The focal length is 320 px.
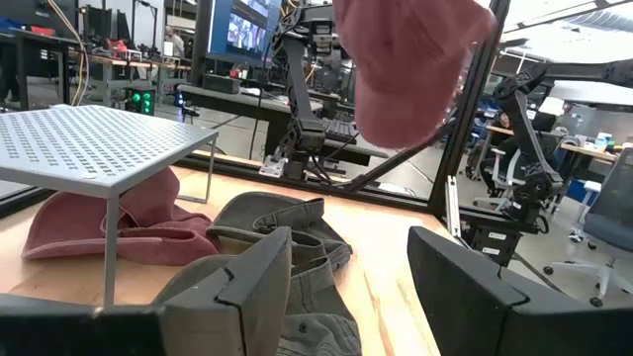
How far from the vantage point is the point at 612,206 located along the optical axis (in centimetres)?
271.5

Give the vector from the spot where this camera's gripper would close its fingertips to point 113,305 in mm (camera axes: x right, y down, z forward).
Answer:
(-211, 102, 200)

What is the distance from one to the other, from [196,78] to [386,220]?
2.870 feet

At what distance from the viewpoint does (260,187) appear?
739 mm

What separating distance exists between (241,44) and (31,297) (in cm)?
109.5

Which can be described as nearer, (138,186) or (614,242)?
(138,186)

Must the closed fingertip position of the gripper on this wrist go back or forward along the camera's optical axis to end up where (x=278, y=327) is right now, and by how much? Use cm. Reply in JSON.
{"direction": "back", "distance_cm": 2.2}

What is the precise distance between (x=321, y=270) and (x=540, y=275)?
3.363 m

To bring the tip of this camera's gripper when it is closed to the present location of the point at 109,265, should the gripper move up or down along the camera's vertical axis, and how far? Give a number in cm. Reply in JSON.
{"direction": "down", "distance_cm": 5.6}

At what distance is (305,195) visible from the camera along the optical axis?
0.752m

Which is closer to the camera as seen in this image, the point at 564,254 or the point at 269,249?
the point at 269,249

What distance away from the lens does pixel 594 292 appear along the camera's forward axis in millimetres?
2786

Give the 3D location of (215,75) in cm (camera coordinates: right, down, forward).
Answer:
(-38.4, -39.1, 117.9)

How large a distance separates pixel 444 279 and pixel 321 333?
0.262m

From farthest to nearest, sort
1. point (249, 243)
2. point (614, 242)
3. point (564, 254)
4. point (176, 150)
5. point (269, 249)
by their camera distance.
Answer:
point (564, 254), point (614, 242), point (249, 243), point (176, 150), point (269, 249)

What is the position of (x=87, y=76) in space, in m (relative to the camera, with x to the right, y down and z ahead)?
(-2.808, -1.271, 3.844)

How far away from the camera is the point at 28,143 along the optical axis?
12.06 inches

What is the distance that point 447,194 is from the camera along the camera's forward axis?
0.777 m

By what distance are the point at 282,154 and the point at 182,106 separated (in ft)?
2.136

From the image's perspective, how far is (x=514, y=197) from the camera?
87.1 cm

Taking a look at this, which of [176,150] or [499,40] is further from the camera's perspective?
[499,40]

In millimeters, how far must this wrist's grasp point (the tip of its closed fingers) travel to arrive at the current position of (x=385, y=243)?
503

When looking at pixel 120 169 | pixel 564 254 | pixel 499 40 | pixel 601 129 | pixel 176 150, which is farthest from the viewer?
pixel 601 129

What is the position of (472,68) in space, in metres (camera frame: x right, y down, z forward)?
(0.348, -0.256, 0.722)

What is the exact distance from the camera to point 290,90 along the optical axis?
0.765 meters

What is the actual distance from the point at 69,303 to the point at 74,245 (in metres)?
0.068

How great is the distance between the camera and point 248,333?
0.209 feet
